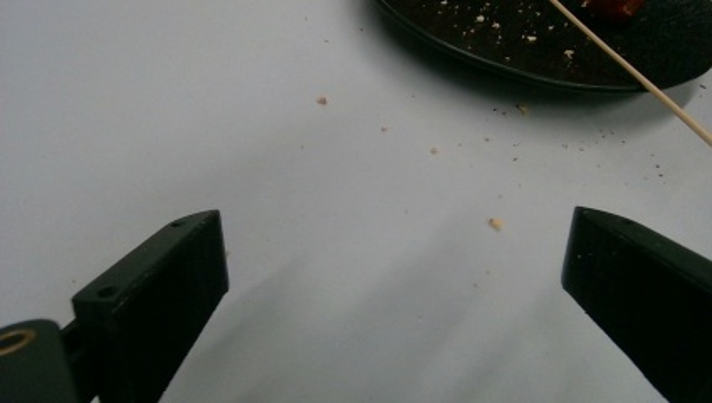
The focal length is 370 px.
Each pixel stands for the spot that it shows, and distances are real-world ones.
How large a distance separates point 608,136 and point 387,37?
123mm

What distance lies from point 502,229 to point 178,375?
0.391 feet

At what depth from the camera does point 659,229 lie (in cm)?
14.5

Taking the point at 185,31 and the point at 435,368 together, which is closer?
the point at 435,368

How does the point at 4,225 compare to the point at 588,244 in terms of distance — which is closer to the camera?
the point at 588,244

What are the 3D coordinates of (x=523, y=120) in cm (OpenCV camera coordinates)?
(8.0, -3.9, 17.4)

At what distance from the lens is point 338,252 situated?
0.128 metres

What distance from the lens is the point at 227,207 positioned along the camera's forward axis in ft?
0.442

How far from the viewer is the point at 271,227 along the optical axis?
13.1 centimetres

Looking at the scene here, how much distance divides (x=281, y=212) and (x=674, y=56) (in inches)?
8.22

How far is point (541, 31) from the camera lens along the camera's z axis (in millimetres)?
202

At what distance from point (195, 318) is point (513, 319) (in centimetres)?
9.7

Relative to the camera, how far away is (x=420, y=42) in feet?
0.660

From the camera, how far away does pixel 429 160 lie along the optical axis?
155 millimetres

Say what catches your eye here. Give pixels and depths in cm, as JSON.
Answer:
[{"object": "plate", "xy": [504, 49], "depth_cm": 18.3}]

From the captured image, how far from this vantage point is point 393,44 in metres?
0.199

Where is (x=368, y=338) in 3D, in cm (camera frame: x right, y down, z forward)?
(0.4, 4.2, 11.3)

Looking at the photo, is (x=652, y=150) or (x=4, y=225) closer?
(x=4, y=225)
